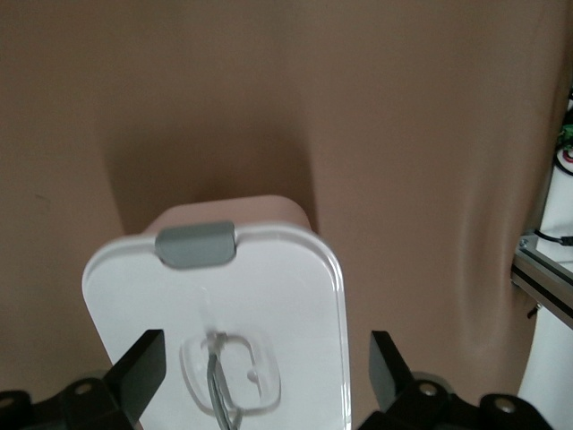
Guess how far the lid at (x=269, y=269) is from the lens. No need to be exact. 32 centimetres
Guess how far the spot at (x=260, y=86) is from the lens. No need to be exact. 41 centimetres
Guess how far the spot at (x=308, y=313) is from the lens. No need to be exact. 34 centimetres
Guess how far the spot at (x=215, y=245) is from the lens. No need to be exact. 30 centimetres
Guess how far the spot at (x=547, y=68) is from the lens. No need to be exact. 41 centimetres
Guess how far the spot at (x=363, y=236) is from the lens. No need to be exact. 48 centimetres
